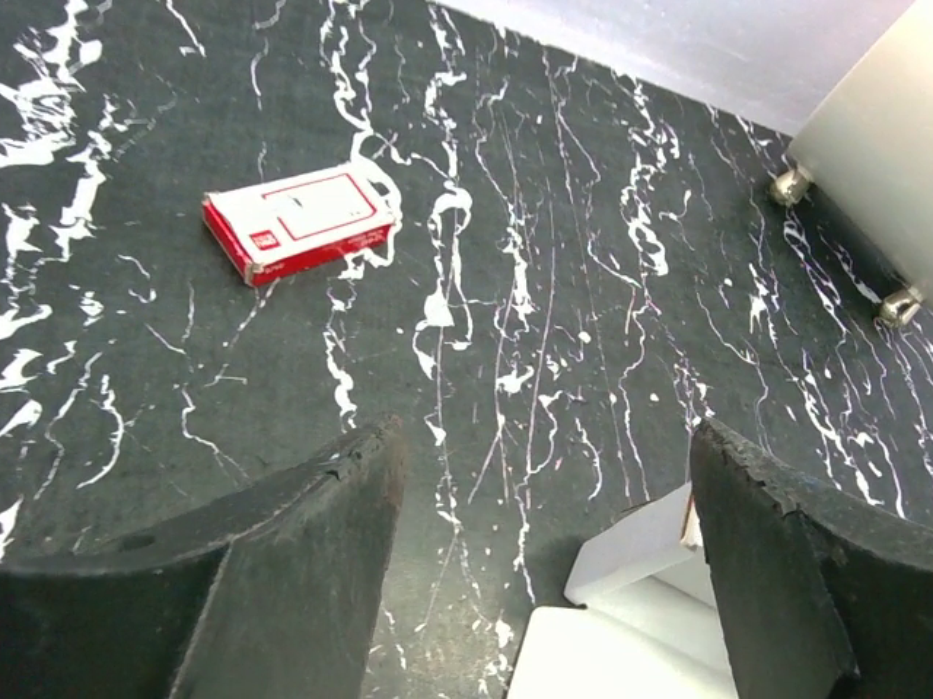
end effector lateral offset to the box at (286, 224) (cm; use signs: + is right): -11
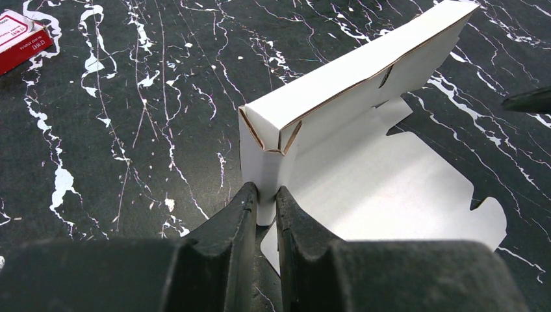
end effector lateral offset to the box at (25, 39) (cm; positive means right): -19
